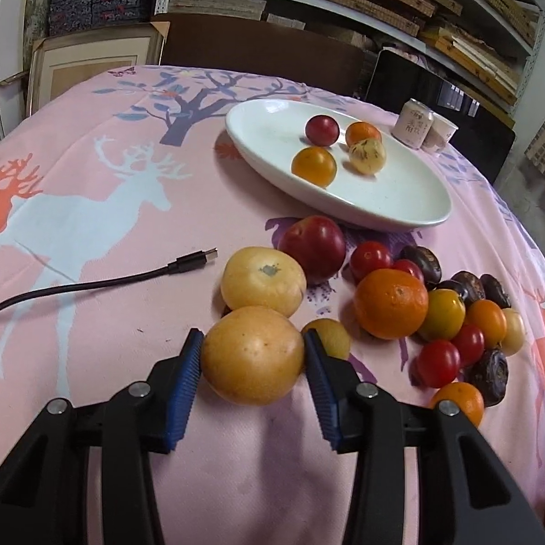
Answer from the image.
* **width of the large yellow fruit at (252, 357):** 1.6 in
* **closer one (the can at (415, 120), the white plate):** the white plate
